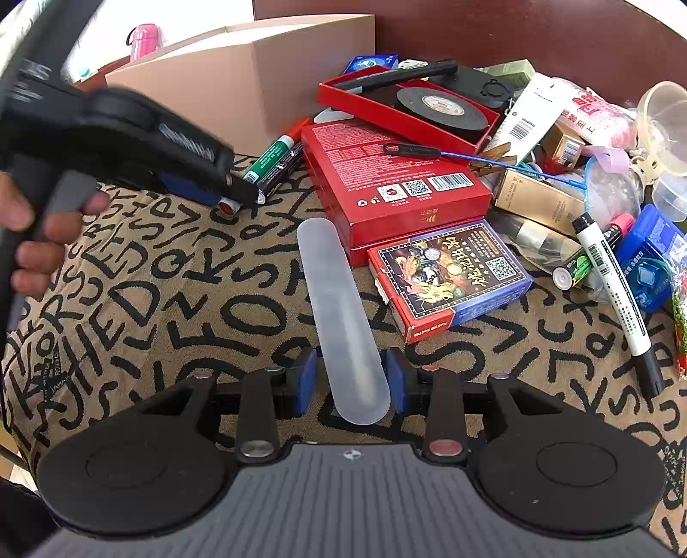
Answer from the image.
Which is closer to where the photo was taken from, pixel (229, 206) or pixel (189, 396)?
pixel (189, 396)
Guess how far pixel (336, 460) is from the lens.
54 millimeters
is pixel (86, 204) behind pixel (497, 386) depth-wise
yes
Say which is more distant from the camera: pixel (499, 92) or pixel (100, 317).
pixel (499, 92)
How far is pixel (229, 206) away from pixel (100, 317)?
133 millimeters
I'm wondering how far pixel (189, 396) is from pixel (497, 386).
86 millimeters
